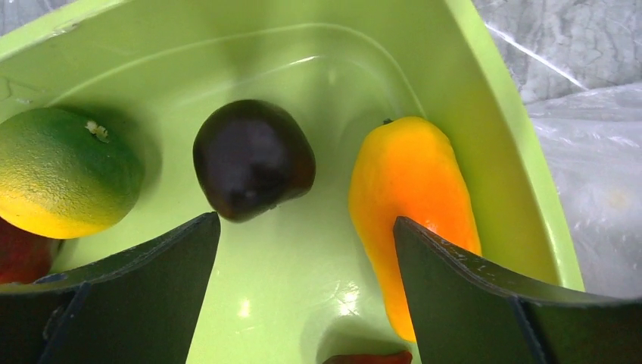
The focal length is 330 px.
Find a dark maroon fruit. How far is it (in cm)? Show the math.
Location: (255, 163)
Endpoints: (198, 179), (302, 132)
Size in pixels = √((302 − 198)² + (179 − 132)²) = 114 px
Actual size ≈ 5.7 cm
Depth = focal length × actual size / size in pixels = 330 × 5.7 / 114 = 16.5 cm
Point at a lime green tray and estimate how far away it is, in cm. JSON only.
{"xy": [357, 62], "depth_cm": 19.5}
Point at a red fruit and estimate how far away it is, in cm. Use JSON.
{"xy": [27, 249], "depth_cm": 19.3}
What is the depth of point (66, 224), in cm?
16.5
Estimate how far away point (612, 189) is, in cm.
19.0
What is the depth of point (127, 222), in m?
0.224
